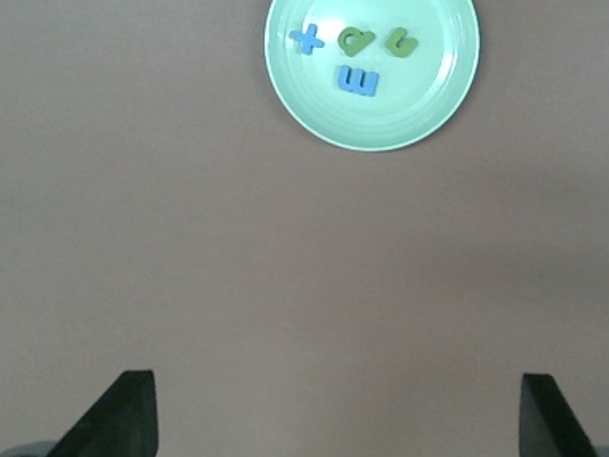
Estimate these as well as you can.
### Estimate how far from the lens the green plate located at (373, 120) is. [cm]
59.3

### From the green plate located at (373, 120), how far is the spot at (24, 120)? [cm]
34.8

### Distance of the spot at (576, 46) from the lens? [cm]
56.0

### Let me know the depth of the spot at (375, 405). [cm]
67.0

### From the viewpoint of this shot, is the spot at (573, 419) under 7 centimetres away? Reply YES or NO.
NO.

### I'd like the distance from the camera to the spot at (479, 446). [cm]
66.8

